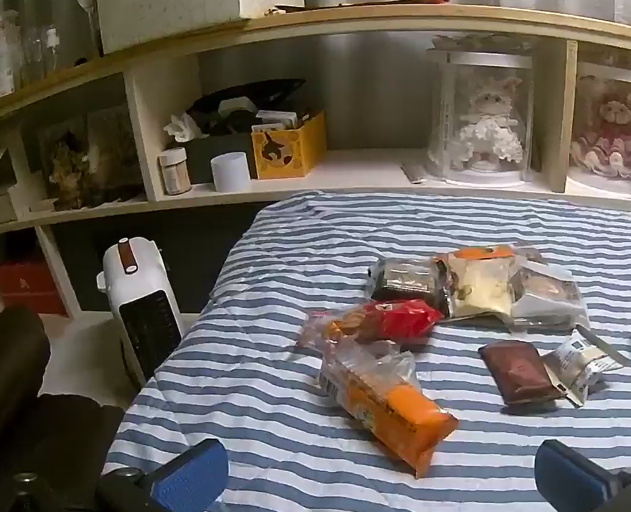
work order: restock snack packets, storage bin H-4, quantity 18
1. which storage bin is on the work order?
the work order lists storage bin H-4.
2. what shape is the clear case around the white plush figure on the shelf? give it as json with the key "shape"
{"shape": "cylinder"}
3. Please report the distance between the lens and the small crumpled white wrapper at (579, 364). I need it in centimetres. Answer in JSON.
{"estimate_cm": 35.5}
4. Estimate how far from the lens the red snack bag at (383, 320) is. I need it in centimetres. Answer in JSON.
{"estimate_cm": 40.2}
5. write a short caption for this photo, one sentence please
several snack packets are scattered on a striped bed cover in front of some shelves.
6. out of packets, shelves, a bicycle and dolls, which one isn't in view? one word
bicycle
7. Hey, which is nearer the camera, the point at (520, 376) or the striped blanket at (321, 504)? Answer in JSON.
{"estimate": "striped blanket"}
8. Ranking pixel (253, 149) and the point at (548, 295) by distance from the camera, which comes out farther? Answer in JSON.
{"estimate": "pixel (253, 149)"}
